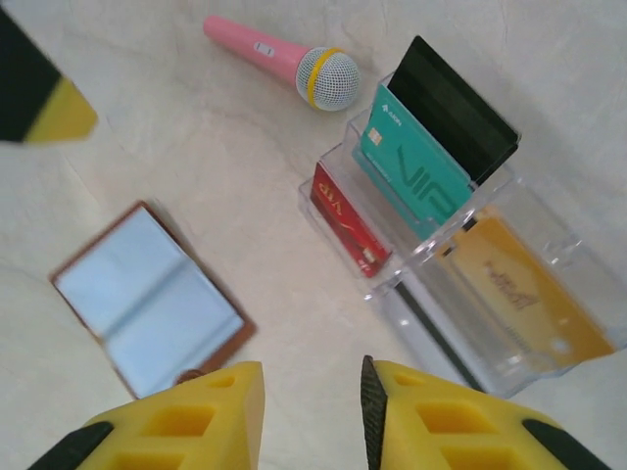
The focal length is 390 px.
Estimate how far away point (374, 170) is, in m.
0.274
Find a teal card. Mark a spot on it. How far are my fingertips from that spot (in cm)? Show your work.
Where the fingertips would meet: pixel (315, 381), depth ≈ 9.3 cm
Teal card: pixel (423, 175), depth ≈ 24.0 cm
Ahead = object depth − fingertip depth = 24.0 − 9.3 = 14.7 cm
Right of the fingertips ≈ 7.0 cm
Down from the fingertips ≈ -7.3 cm
Total distance = √(ahead² + right² + down²) = √(14.7² + 7.0² + (-7.3)²) = 17.8 cm
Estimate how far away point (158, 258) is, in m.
0.321
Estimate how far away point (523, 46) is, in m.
0.351
